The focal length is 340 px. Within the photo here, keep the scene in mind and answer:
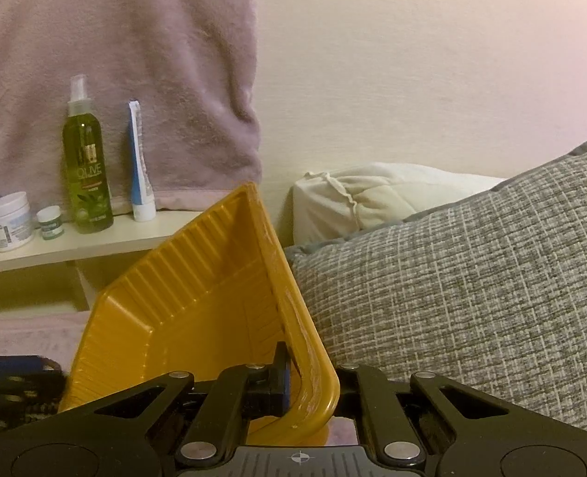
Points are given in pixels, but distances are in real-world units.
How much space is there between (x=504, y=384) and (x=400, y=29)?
18.45 inches

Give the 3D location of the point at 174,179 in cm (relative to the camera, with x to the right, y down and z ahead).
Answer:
(-14.1, -7.1, 39.6)

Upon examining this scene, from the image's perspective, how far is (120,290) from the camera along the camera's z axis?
1.028ft

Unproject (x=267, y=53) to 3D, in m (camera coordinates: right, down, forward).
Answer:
(-0.034, -0.239, 0.403)

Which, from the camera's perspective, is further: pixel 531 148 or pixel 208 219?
pixel 531 148

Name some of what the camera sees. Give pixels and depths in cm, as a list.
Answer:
- tilted yellow ribbed plastic tray (208, 299): 32.5 cm
- grey woven pillow (486, 294): 22.4 cm
- green spray bottle (87, 178): 32.7 cm
- shelf (68, 248): 31.7 cm

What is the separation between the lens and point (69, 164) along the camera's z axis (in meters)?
0.321

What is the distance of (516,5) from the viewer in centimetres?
43.5

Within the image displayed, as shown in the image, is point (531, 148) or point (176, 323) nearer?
point (176, 323)

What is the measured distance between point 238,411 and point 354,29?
19.10 inches

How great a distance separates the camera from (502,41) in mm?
461

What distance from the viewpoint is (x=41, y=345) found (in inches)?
11.80

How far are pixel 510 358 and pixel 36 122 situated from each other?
51.9cm

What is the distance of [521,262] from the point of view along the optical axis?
0.218m

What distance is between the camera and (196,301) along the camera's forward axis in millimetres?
330

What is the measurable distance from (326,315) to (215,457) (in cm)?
27.3

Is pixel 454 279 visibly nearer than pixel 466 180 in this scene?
Yes

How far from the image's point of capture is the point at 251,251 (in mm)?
335
